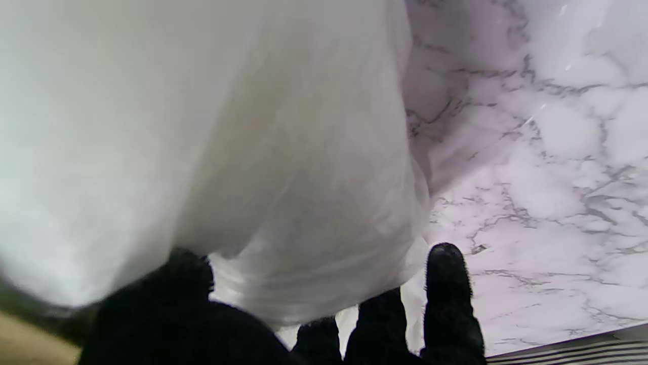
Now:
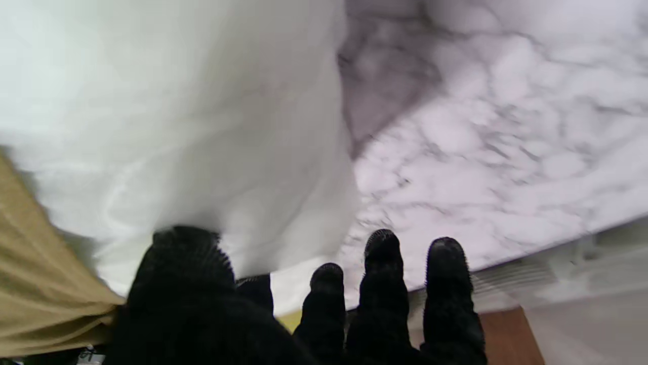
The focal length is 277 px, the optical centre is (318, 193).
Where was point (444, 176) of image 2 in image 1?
[529, 242]
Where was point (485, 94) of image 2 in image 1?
[596, 153]
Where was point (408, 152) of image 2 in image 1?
[488, 216]
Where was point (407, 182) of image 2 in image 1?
[483, 248]
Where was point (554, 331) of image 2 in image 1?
out of view
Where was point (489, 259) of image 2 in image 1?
[574, 333]
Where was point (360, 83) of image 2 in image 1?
[439, 144]
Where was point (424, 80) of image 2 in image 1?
[518, 139]
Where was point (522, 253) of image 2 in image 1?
[617, 327]
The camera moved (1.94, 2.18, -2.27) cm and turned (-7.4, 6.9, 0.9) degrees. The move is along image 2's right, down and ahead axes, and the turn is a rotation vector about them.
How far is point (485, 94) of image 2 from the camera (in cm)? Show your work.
In image 1: (596, 153)
Lens distortion: small
With the camera's turn undone = (596, 153) rotated by (7.4, -6.9, -0.9) degrees = (541, 118)
Disparity in x = 541 - 485 = 56 px
Pixels from centre = 541 - 318 = 223 px
Depth = (focal length * move right - pixels from centre * move ahead) / disparity = (277 * 1.94 - 223 * (-2.27)) / 56 = (537.38 - (-506.21)) / 56 = 1043.59 / 56 = 18.6 cm
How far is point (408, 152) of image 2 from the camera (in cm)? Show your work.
In image 1: (488, 216)
Lens distortion: small
With the camera's turn undone = (488, 216) rotated by (7.4, -6.9, -0.9) degrees = (445, 178)
Disparity in x = 445 - 408 = 37 px
Pixels from centre = 445 - 318 = 127 px
Depth = (focal length * move right - pixels from centre * move ahead) / disparity = (277 * 1.94 - 127 * (-2.27)) / 37 = (537.38 - (-288.29)) / 37 = 825.67 / 37 = 22.3 cm
